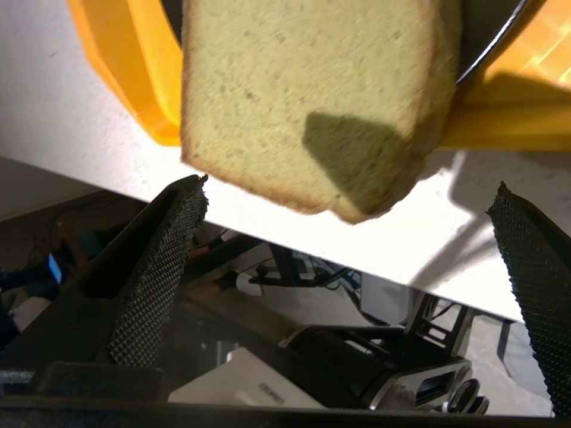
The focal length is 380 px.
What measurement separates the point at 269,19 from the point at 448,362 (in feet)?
2.323

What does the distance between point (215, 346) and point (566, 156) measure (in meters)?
0.505

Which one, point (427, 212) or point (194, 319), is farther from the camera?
point (194, 319)

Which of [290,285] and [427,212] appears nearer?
[427,212]

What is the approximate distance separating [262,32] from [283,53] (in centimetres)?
1.5

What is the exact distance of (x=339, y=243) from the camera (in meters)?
0.214

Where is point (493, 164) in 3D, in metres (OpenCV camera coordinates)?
(0.081, -0.019, 0.145)

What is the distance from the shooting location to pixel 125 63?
0.971 feet

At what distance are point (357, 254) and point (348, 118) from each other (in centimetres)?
9.1

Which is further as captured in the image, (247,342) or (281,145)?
(247,342)

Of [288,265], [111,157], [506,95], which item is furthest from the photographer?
[288,265]

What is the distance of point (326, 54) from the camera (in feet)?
0.447

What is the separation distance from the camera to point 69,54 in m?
0.408

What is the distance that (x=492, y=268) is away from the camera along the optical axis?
158mm

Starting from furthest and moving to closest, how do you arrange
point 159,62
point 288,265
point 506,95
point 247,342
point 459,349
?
1. point 288,265
2. point 459,349
3. point 247,342
4. point 159,62
5. point 506,95

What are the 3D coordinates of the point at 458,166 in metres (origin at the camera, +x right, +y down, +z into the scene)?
(0.072, -0.020, 0.155)

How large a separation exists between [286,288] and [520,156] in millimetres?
1673

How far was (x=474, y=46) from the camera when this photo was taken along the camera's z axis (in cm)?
11.1

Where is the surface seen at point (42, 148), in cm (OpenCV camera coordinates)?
(-37.3, -10.0, 61.7)

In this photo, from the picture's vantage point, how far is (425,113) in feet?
0.383

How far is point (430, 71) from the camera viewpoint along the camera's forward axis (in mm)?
110

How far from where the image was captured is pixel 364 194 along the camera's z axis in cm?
14.0

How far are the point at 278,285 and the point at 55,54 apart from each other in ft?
4.664
